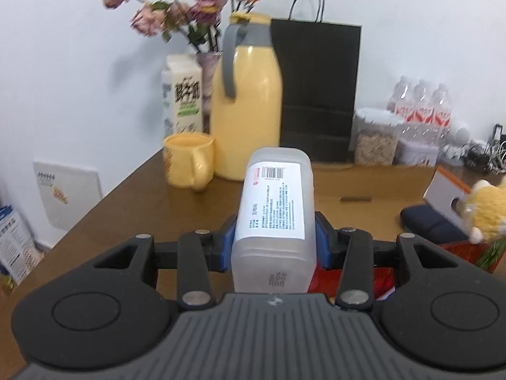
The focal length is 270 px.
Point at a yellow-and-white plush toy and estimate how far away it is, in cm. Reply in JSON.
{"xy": [492, 210], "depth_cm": 18.9}
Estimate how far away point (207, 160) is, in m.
0.472
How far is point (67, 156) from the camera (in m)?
0.808
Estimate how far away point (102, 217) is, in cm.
35.1
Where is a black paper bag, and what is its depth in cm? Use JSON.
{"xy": [317, 54], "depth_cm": 57.3}
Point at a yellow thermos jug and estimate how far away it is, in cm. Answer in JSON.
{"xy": [246, 84], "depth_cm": 45.8}
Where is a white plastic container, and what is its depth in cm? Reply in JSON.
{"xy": [275, 246], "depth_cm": 11.3}
